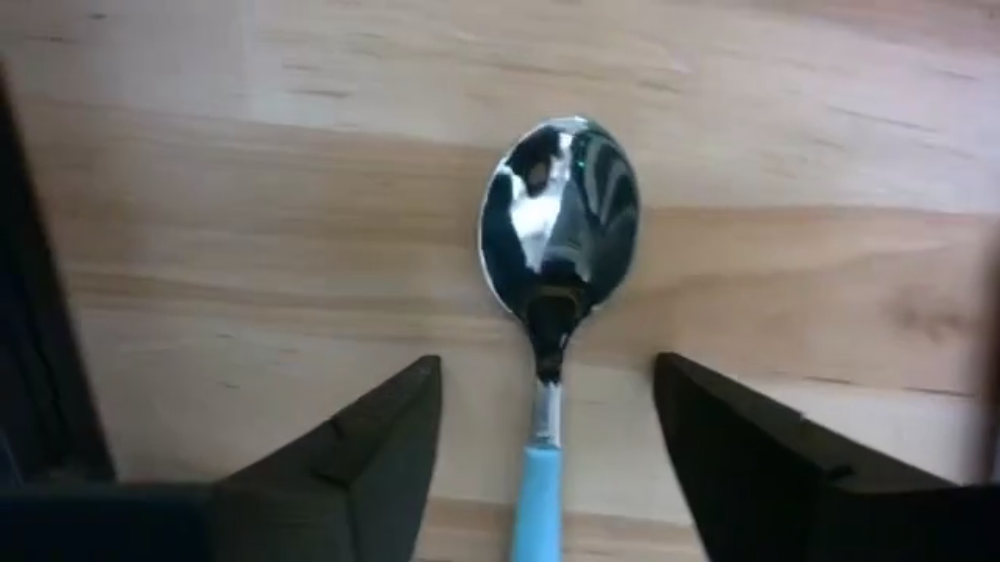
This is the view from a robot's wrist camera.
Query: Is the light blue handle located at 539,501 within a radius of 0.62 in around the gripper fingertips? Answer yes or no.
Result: No
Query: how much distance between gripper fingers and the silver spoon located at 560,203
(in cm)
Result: My estimate: 4.0 cm.
